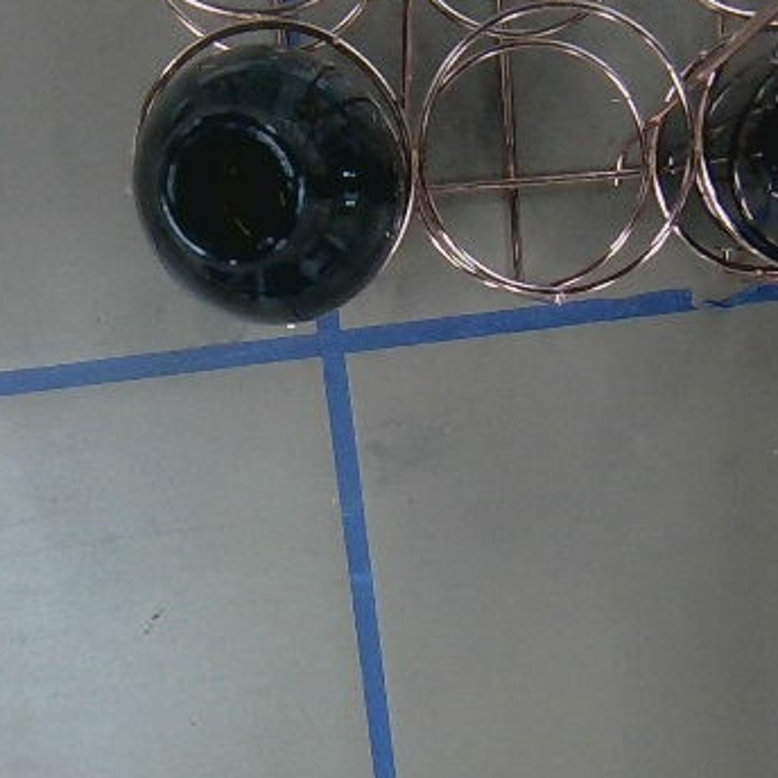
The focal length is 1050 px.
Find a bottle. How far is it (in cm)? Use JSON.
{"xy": [272, 163], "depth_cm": 18.2}
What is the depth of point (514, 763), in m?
0.49
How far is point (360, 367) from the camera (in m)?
0.44
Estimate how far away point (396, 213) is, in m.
0.29
